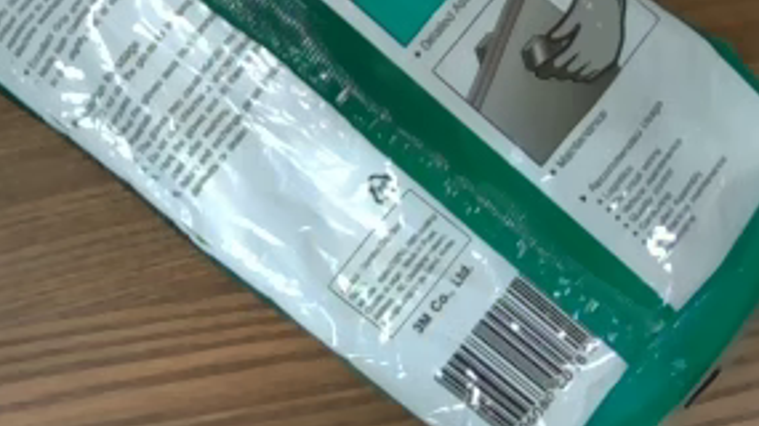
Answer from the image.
**Suppose the picture is shown in a mirror. Does the barcode then appear on the right?**
no

**If you push the barcode toward the centre of the photo, on which side of it are you, left or right?**
right

**The package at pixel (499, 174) would fall on which page of a book spread, right or left, if the image is printed as-is?**
right

